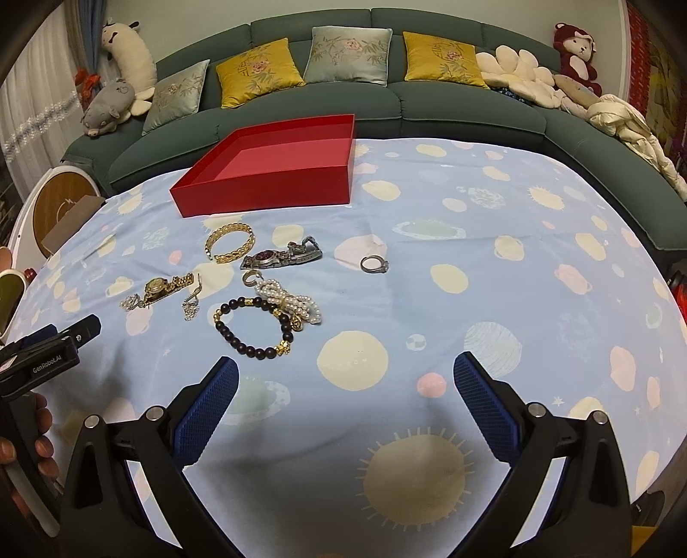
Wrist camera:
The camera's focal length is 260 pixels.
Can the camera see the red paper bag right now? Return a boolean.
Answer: false
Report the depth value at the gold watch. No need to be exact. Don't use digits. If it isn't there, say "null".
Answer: twenty-two centimetres
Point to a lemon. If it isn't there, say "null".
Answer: null
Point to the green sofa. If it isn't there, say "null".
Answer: (430, 99)
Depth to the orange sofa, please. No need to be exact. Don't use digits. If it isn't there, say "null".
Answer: null
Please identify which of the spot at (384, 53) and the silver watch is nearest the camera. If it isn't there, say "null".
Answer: the silver watch
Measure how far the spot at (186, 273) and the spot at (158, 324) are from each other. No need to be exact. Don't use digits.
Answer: seven centimetres
